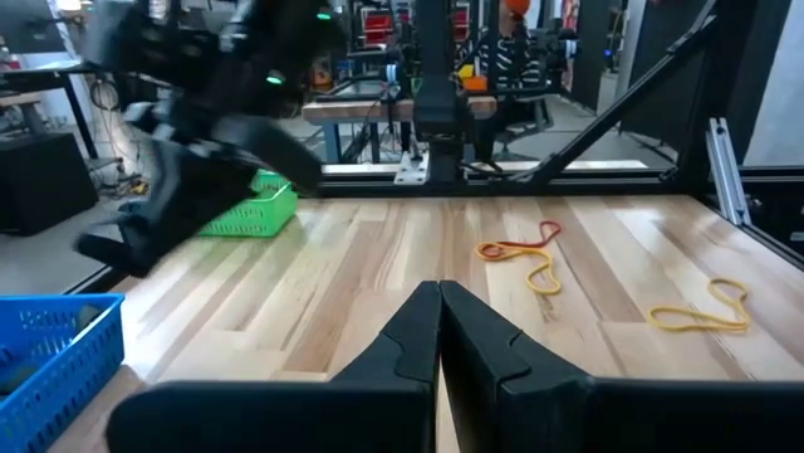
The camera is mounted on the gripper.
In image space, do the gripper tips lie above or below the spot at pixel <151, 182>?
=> below
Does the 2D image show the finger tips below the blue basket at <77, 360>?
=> no
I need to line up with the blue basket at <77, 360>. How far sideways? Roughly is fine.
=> 0.24 m to the left
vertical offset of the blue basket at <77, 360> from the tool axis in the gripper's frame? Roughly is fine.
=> 0.13 m down
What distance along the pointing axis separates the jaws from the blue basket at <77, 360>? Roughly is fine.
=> 0.14 m
